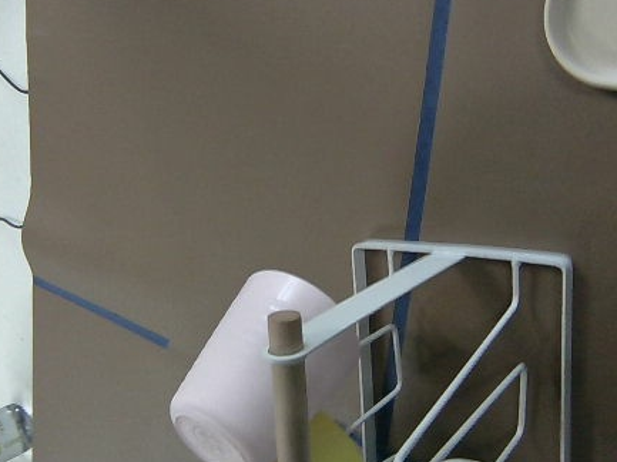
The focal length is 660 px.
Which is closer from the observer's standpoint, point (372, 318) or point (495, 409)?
point (495, 409)

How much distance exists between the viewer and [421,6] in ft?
1.246

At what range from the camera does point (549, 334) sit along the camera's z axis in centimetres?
37.8

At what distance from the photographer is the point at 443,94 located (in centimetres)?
38.4

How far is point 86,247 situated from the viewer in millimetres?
606

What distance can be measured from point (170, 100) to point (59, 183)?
6.69 inches

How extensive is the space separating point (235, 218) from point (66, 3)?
247 millimetres

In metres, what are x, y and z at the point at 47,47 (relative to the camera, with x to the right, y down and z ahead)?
(-0.233, -0.163, 0.582)

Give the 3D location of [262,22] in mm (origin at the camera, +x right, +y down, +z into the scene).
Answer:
(-31, -142, 445)

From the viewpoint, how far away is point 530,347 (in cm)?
38.5

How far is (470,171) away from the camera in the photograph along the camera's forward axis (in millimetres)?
384

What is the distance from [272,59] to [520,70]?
16.9 cm

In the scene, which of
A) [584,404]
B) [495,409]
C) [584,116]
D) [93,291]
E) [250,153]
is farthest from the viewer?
[93,291]

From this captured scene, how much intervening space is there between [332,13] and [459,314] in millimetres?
203

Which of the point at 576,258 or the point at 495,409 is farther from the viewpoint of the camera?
the point at 495,409

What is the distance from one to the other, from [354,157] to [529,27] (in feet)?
0.432

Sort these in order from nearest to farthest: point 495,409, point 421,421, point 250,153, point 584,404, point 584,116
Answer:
1. point 584,116
2. point 584,404
3. point 495,409
4. point 421,421
5. point 250,153

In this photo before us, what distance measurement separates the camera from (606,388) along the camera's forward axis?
1.200ft

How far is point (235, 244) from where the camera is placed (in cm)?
50.0

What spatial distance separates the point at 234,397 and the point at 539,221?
19.0 centimetres

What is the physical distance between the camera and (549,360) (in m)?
0.381

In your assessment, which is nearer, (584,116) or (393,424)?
(584,116)

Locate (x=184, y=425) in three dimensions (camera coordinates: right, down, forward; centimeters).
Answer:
(-6.1, 9.5, 32.8)
